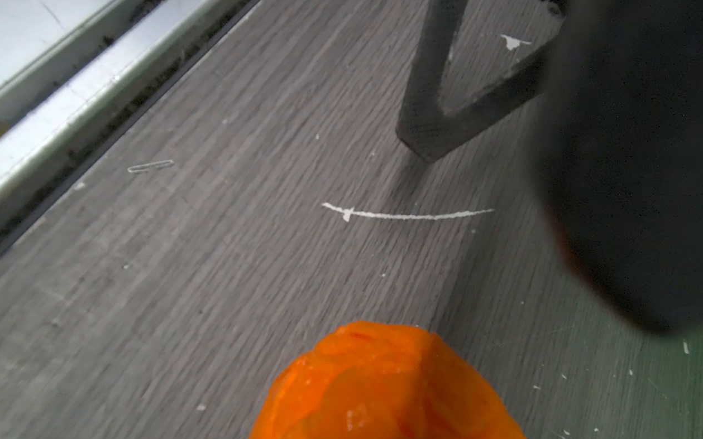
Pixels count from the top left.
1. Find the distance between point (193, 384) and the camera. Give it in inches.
4.5
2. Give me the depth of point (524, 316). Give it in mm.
152
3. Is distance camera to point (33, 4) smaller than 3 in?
no
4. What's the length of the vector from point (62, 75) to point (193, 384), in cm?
10.1
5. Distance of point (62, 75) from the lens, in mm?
135
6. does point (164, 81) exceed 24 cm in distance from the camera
no
